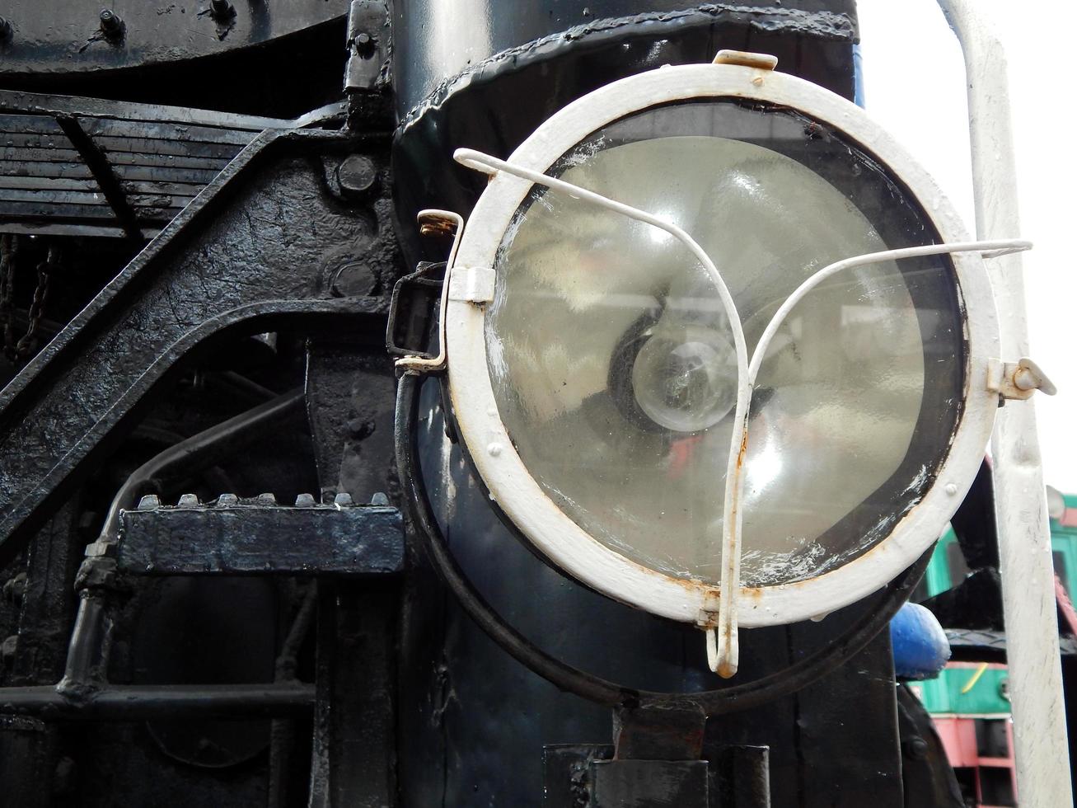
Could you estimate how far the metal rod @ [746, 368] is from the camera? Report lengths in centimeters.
Approx. 76 centimeters.
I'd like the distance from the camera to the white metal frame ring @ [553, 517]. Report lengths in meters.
Approx. 0.76 meters.
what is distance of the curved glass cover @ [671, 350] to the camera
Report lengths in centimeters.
Approx. 81 centimeters.
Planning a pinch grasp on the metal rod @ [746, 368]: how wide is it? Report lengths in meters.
Approx. 0.28 meters.
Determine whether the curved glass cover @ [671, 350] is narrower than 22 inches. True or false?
True.
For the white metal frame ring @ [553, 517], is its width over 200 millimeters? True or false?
True.
